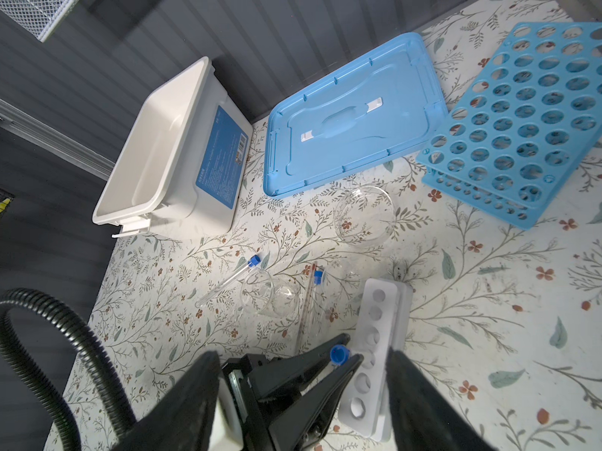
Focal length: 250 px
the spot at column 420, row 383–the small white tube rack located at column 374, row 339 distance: 8.4 inches
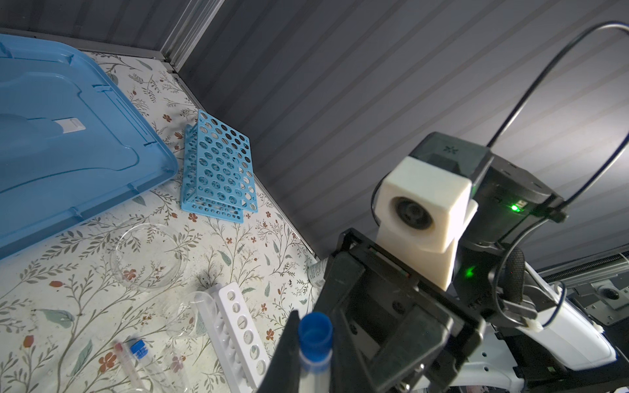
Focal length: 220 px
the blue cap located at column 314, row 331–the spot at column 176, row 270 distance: 13.5 inches
